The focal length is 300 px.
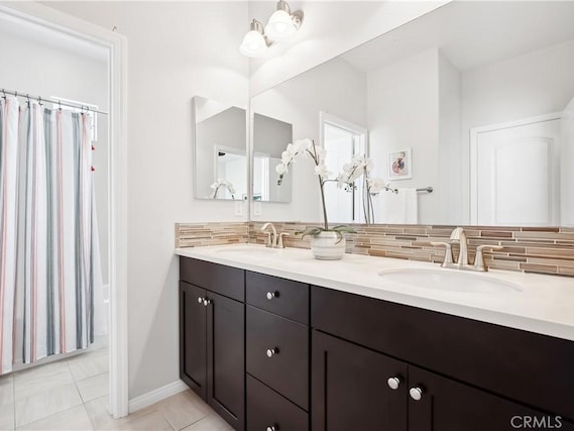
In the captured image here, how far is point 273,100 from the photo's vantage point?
6.75 ft

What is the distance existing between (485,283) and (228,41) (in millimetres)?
2088

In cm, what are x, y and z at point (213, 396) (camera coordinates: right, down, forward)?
(-38, 93, 156)

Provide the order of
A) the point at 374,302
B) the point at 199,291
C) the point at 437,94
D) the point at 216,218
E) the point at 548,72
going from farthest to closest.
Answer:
the point at 216,218 → the point at 199,291 → the point at 437,94 → the point at 548,72 → the point at 374,302

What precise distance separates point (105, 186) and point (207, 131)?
1366 mm

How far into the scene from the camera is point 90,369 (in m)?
2.09

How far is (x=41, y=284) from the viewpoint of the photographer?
2.07 meters

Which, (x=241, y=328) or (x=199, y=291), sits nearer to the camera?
(x=241, y=328)

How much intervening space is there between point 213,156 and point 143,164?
46cm

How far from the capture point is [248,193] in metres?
2.24

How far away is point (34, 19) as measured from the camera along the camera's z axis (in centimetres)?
137

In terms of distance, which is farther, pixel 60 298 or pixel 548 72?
pixel 60 298

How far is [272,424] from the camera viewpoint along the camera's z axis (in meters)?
1.22

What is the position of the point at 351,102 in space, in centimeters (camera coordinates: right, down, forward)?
(35, -61, 165)

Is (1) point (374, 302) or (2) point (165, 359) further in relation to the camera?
(2) point (165, 359)

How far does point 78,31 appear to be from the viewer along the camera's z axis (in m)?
1.47

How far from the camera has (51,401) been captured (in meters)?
1.72

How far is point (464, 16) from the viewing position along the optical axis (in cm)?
127

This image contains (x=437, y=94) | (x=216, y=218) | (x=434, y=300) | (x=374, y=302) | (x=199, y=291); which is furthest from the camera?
(x=216, y=218)

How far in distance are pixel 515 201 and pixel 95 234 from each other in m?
2.62

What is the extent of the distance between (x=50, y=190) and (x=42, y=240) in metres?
0.36

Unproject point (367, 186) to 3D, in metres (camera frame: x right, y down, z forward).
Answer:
(0.41, -0.15, 1.57)

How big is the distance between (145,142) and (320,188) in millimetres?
1026
